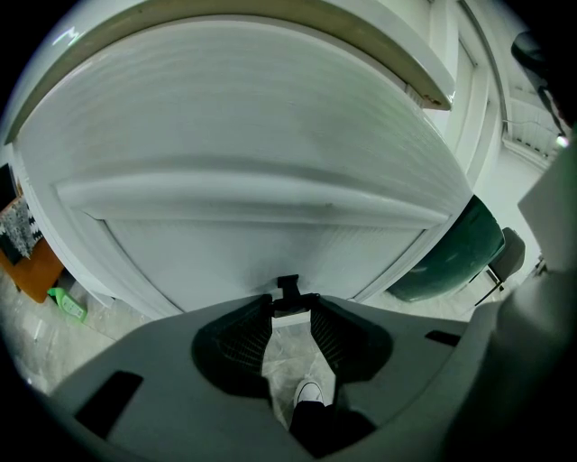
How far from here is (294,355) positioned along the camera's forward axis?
414 millimetres

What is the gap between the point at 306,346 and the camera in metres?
0.444

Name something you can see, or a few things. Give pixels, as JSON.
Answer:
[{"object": "wide white drawer", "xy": [271, 145]}]

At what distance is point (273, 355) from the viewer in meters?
0.402
